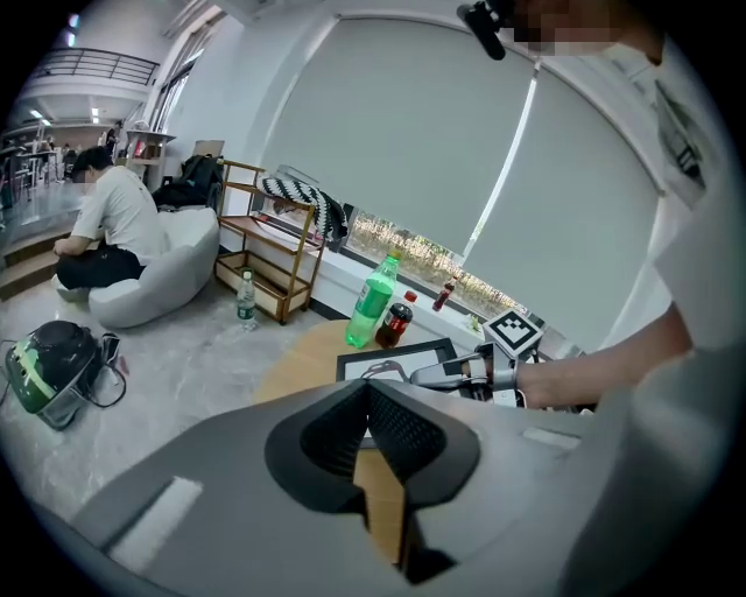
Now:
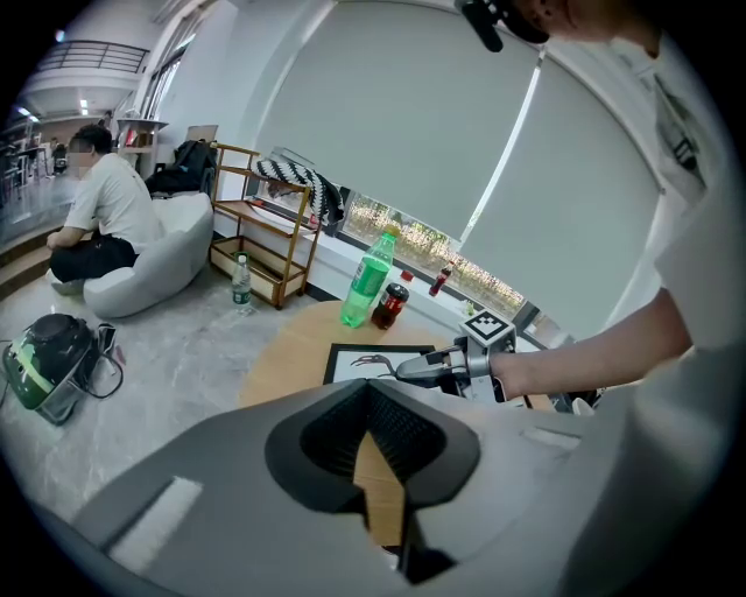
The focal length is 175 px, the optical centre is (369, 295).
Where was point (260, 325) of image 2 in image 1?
[264, 341]
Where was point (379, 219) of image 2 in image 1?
[382, 234]
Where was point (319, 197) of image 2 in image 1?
[324, 215]
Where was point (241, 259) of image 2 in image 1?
[246, 275]
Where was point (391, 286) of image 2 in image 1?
[394, 306]
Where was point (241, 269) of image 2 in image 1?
[246, 285]
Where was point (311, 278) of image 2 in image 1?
[315, 293]
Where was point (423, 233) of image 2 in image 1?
[426, 247]
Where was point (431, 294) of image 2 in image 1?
[435, 309]
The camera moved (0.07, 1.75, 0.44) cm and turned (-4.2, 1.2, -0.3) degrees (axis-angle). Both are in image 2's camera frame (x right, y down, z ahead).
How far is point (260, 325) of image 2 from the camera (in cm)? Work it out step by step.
Same point in image 1: (264, 341)
Lens distortion: too large to triangulate
Estimated depth ≈ 85.9 cm
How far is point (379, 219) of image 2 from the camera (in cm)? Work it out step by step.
Same point in image 1: (382, 234)
Lens distortion: small
Without the rotation = (382, 234) rotated by (4.2, -1.2, 0.3) degrees = (379, 219)
Shift in x = 379 − 379 = 0 px, too small to triangulate
Estimated depth ≈ 122.2 cm
